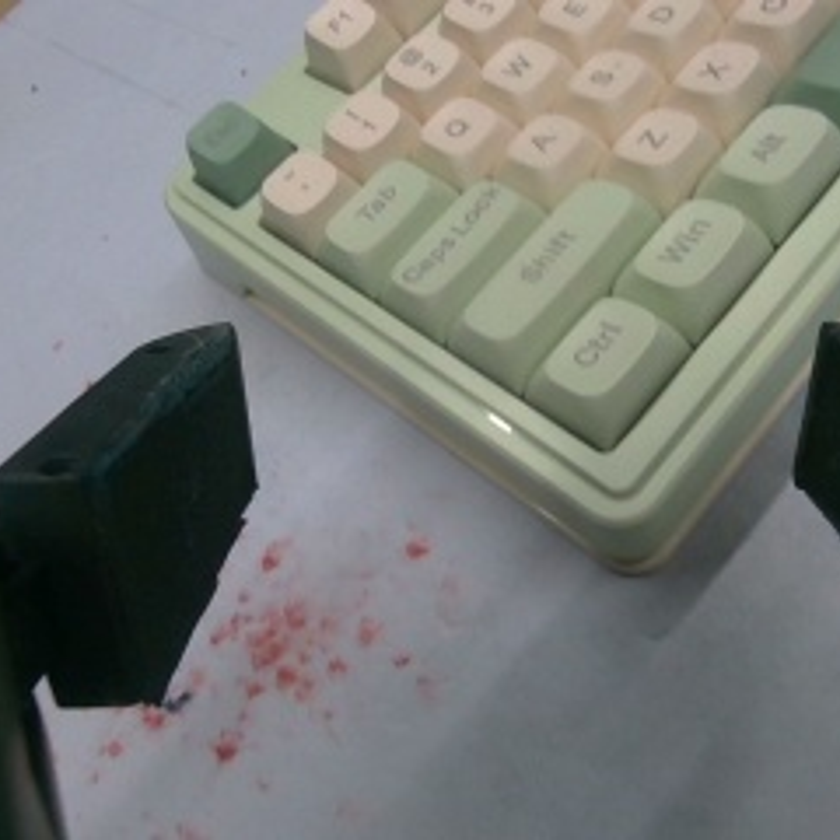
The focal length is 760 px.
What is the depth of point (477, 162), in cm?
14.9
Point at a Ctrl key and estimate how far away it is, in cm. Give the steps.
Position in the image: (617, 358)
Edges: (564, 424), (651, 315)
Size in pixels = √((651 − 564)² + (424 − 315)²) = 139 px
True size ≈ 2.2 cm
Distance from the camera = focal length × true size ÷ size in pixels = 760 × 2.2 ÷ 139 = 12.0 cm
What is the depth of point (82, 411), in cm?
8.1
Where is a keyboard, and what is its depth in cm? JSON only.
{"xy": [554, 201], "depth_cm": 14.1}
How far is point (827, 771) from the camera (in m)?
0.108
